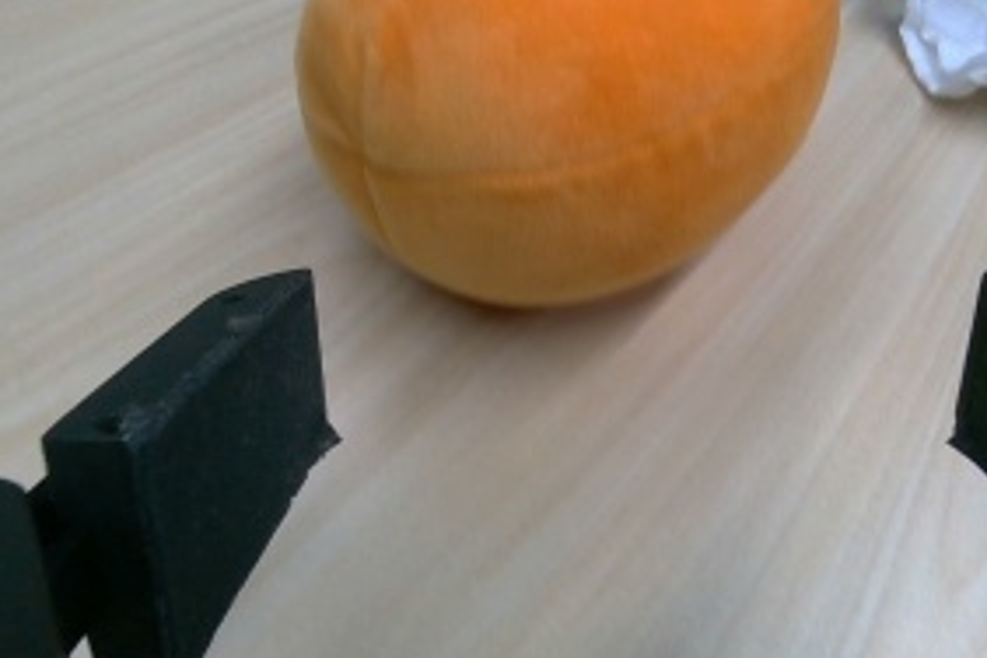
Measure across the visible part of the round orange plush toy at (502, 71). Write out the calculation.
Real size ~ 11.8 cm
Endpoints: (299, 71), (827, 71)
Size in pixels = 827 - 299 = 528 px
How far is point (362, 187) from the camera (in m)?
0.158
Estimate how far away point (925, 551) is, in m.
0.176
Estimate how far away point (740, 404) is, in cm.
19.8
